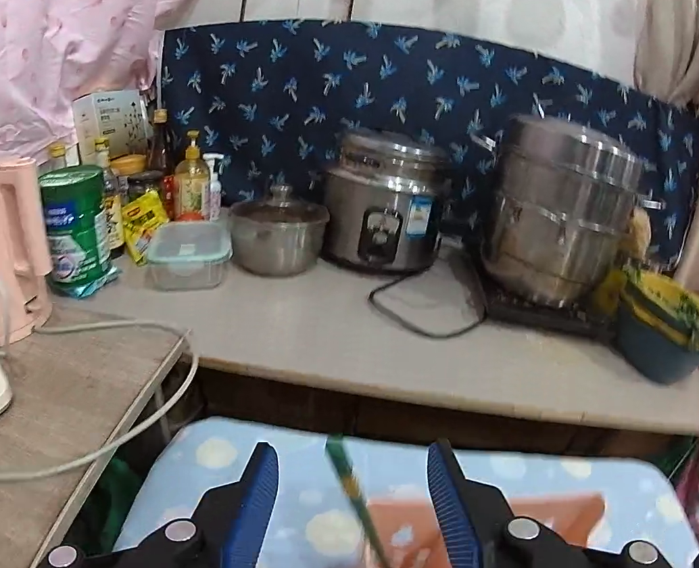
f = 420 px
### Say how far the point at [629, 290] is from the point at [582, 410]. In centimeters, please.
approximately 28.7 cm

### Judging by depth only, is the point at [501, 539] nearer to the viewer than the point at [217, 391]? (Y/N)
Y

### Checking: how far is the point at [205, 521] from my camera right now? In centimeters, please.
approximately 7.4 cm

### How far is the point at [15, 493] located from the point at [217, 391]? In centimeters, please.
approximately 40.6 cm

### Report the depth value at the point at [582, 410]. In centimeters, please.
approximately 51.5 cm

### State how much farther from the camera the point at [378, 107] is than the point at [629, 290]. In centimeters, please.
approximately 27.7 cm

